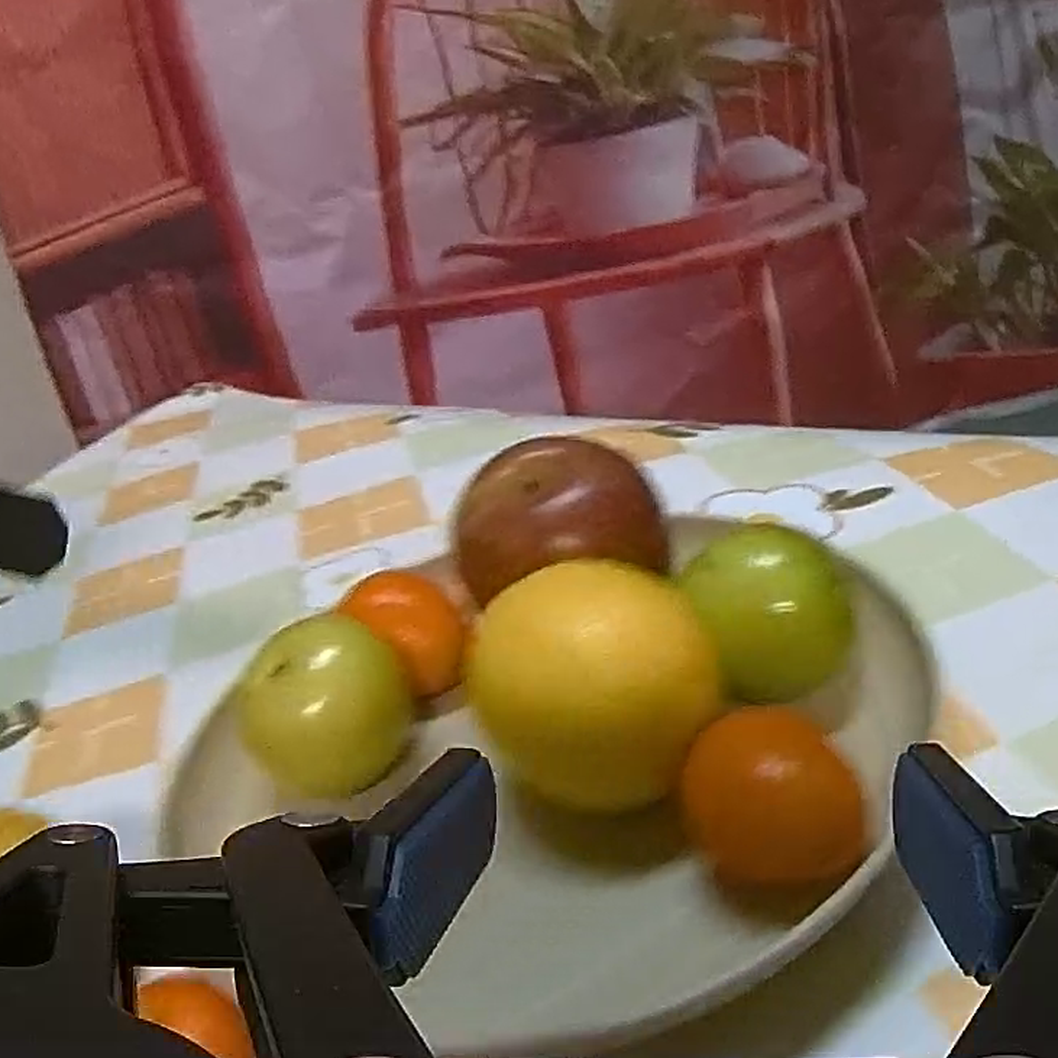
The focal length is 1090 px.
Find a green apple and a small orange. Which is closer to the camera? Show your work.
Green apple: at (320, 693), depth ≈ 25.7 cm
Small orange: at (770, 799), depth ≈ 20.8 cm
Compare the depths: 20.8 < 25.7
Closer to the camera: small orange
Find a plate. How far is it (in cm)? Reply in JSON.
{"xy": [594, 935], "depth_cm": 22.2}
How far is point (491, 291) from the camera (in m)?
0.905
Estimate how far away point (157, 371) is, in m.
0.835
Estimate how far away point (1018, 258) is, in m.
1.027
